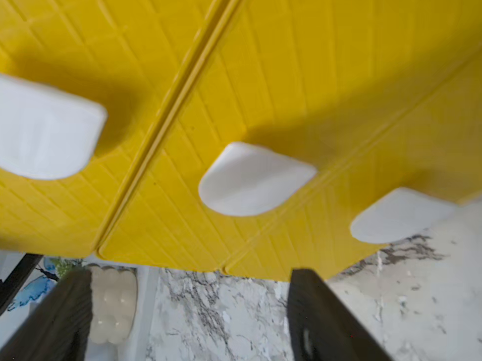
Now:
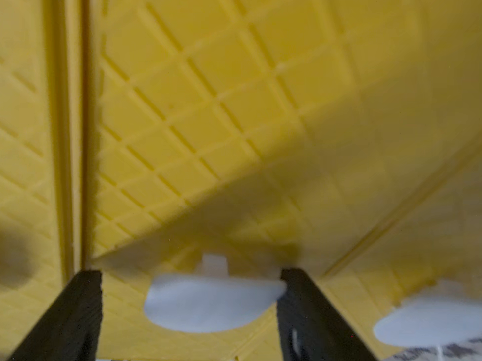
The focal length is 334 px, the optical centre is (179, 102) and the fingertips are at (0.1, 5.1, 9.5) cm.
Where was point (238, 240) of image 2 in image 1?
[288, 128]
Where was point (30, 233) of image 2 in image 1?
[150, 93]
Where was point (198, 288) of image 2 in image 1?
[256, 159]
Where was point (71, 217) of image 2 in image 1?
[181, 87]
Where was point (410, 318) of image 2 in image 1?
[380, 212]
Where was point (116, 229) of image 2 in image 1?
[202, 110]
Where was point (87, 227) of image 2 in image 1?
[184, 103]
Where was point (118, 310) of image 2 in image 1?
[167, 185]
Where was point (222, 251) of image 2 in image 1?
[273, 138]
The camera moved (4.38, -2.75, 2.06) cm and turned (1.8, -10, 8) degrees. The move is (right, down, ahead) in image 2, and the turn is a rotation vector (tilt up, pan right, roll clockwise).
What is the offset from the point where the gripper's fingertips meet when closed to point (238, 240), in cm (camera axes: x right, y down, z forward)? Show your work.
Match in image 1: (288, 128)
Lens distortion: small
Without the rotation = (288, 128) rotated by (-1.8, 10, -8) degrees = (361, 120)
Parallax in x = 361 - 238 = 123 px
Pixels from centre = 361 - 179 = 182 px
Depth = (focal length * move right - pixels from centre * move ahead) / parallax = (334 * 4.38 - 182 * 2.06) / 123 = (1462.92 - 374.92) / 123 = 1088 / 123 = 8.8 cm
Right of the camera: about 1.6 cm
Down from the camera: about 3.4 cm
Offset = (right, down, depth) - fingertips = (1.6, 3.4, 8.8) - (0.1, 5.1, 9.5) = (1.5, -1.7, -0.7) cm
If I closed now, would that point be between the fingertips? no
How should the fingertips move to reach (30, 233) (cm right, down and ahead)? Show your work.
Match in image 1: (150, 93)
Lens distortion: small
Without the rotation = (150, 93) rotated by (-1.8, 10, -8) degrees = (208, 104)
Parallax in x = 208 - 30 = 178 px
Pixels from centre = 208 - 179 = 29 px
Depth = (focal length * move right - pixels from centre * move ahead) / parallax = (334 * 4.38 - 29 * 2.06) / 178 = (1462.92 - 59.74) / 178 = 1403.18 / 178 = 7.9 cm
Right of the camera: about -3.5 cm
Down from the camera: about 2.9 cm
Offset = (right, down, depth) - fingertips = (-3.5, 2.9, 7.9) - (0.1, 5.1, 9.5) = (-3.6, -2.2, -1.6) cm
If I closed now, would that point be between the fingertips? no
